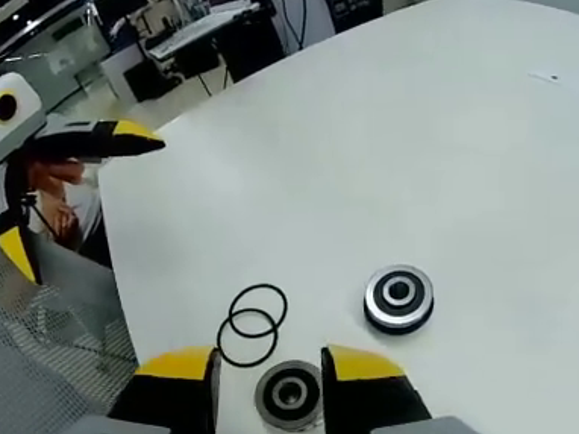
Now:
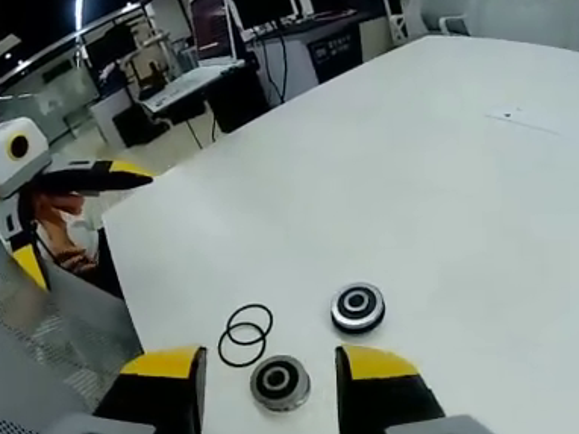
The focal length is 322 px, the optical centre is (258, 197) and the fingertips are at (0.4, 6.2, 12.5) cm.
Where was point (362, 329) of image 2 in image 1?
[404, 329]
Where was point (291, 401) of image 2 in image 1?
[309, 422]
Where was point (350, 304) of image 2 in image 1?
[391, 295]
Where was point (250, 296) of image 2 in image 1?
[260, 276]
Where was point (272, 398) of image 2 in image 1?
[283, 419]
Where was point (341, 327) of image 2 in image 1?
[378, 324]
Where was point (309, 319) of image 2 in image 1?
[335, 311]
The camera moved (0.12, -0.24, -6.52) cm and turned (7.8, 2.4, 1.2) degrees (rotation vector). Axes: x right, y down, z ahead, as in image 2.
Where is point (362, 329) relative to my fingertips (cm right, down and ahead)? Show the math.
In image 1: (404, 329)
Lens distortion: large, but it has little effect on this depth
Corrected for the turn = (404, 329) rotated by (-7.8, -2.4, -1.2) degrees = (401, 377)
Disparity in y = 377 - 329 = 48 px
Pixels from centre = 377 - 197 = 180 px
Depth = (focal length × move down - pixels from centre × move ahead) / disparity = (322 × (-0.24) - 180 × (-6.52)) / 48 = (-77.28 - (-1173.6)) / 48 = 1096.32 / 48 = 22.8 cm
Right of the camera ≈ 8.1 cm
Down from the camera ≈ 10.3 cm
From the fingertips = (right, down, depth) - fingertips = (8.1, 10.3, 22.8) - (0.4, 6.2, 12.5) = (7.7, 4.1, 10.3) cm
If I closed now, would that point be between the fingertips? no
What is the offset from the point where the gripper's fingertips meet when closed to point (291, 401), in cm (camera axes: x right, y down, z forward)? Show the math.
In image 1: (309, 422)
Lens distortion: too large to triangulate
Depth by eye ≈ 18.6 cm
Right of the camera ≈ 2.2 cm
Down from the camera ≈ 13.8 cm
From the fingertips = (right, down, depth) - fingertips = (2.2, 13.8, 18.6) - (0.4, 6.2, 12.5) = (1.8, 7.6, 6.1) cm
If I closed now, would that point be between the fingertips? no
